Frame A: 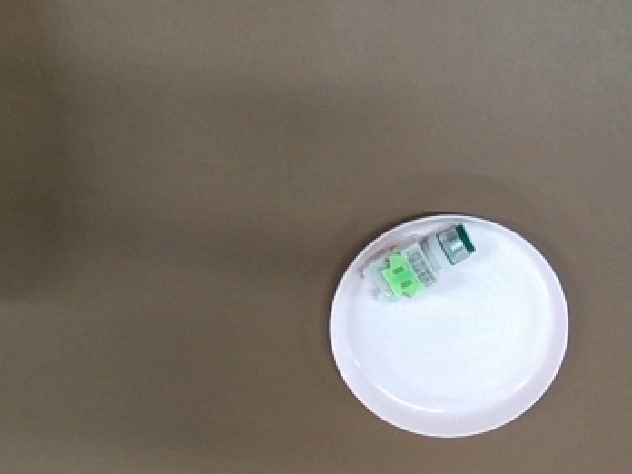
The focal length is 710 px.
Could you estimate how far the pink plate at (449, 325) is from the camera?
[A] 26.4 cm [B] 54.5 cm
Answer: [B]
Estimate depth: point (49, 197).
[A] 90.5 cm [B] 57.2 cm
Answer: [B]
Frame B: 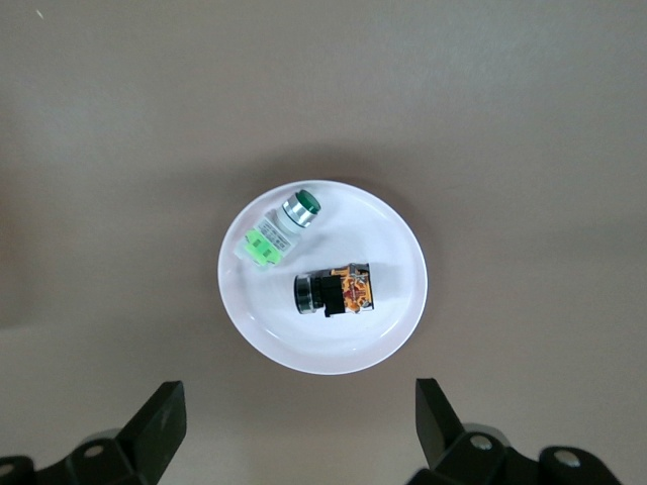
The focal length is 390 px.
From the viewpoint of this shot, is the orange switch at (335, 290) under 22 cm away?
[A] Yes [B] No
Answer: [B]
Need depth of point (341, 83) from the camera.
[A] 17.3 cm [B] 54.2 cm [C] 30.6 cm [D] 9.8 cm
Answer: [C]
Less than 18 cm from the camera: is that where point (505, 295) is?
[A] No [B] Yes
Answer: [A]
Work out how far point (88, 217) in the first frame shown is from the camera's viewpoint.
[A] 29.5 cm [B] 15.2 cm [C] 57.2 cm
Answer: [C]
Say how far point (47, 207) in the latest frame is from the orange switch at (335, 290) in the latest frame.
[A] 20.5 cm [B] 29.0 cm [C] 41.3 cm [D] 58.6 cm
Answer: [B]
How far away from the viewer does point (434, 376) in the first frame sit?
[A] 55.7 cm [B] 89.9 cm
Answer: [A]
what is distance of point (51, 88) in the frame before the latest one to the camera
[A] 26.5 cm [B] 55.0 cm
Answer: [B]
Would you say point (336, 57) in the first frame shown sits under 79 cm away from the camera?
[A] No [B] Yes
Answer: [B]
